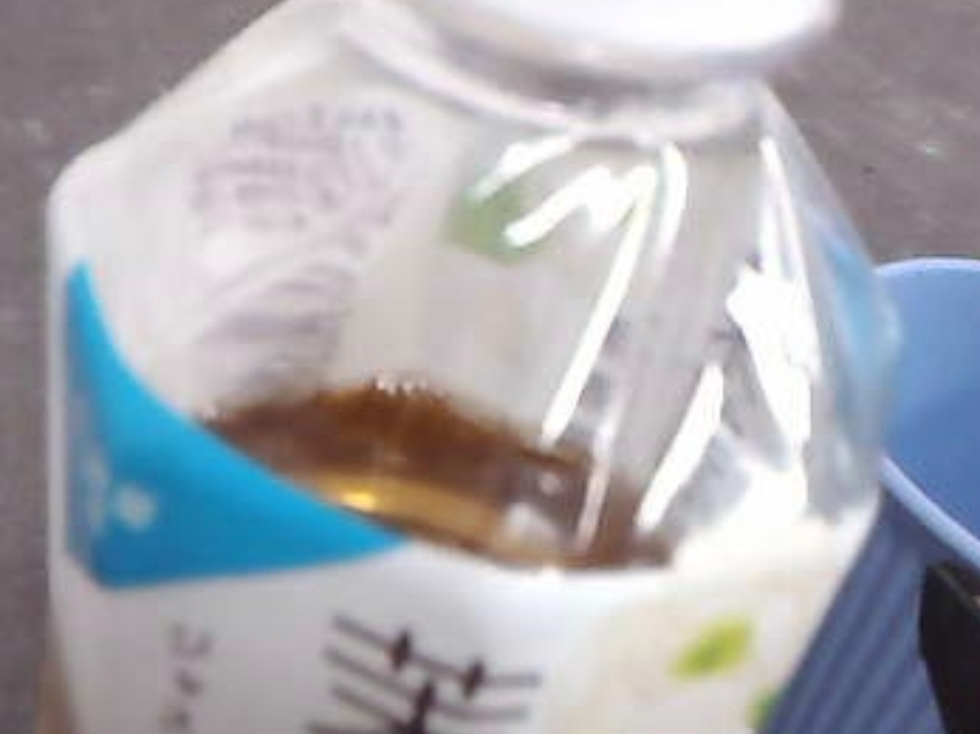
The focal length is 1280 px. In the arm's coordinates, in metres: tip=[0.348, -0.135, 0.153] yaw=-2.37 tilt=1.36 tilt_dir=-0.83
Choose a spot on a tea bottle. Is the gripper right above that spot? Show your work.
Tea bottle: pixel (461, 470)
Where the gripper would land: (461, 610)
Gap right in the image: about -0.005 m
Gap up in the image: about -0.020 m (as if seen from straight overhead; perspective puts the point's pixel above the landing spot)
Image right, in the arm's axes = (cos(yaw), sin(yaw)) = (cos(-2.37), sin(-2.37)) = (-0.717, -0.697)
Image up, in the arm's axes = (-sin(yaw), cos(yaw)) = (0.697, -0.717)
Move = gap right * image right + gap up * image up = -0.005 * (-0.717, -0.697) + (-0.020) * (0.697, -0.717) = (-0.010, 0.018) m
Goal = tip + move = (0.348, -0.135) + (-0.010, 0.018) = (0.338, -0.117) m
Length of the move = sqrt((-0.010)^2 + 0.018^2) = 0.021 m
Lined up (within 0.02 m)? 0.021 >= 0.02, so no
